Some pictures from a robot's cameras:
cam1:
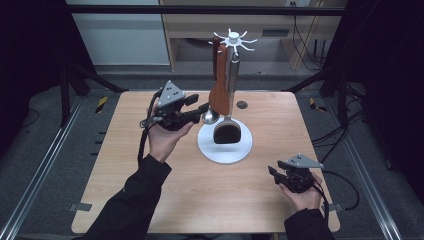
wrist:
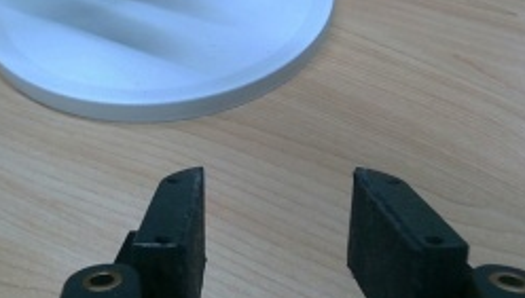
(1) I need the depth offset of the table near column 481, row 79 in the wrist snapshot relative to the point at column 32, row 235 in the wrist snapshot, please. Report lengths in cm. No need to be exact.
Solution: Depth difference is 7 cm.
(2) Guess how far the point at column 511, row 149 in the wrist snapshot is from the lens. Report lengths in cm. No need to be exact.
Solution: Maybe 22 cm.
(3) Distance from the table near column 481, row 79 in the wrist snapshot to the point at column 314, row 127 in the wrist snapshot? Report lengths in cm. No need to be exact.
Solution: About 10 cm.
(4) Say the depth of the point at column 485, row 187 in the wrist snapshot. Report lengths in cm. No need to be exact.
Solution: Close to 21 cm.
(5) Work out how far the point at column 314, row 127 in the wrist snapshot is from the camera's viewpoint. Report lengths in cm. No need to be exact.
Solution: It's about 22 cm away.
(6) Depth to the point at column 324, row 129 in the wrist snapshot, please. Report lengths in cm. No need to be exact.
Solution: Maybe 22 cm.
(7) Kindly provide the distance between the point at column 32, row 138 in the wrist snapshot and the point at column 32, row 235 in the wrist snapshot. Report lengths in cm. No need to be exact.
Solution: Straight line: 5 cm.
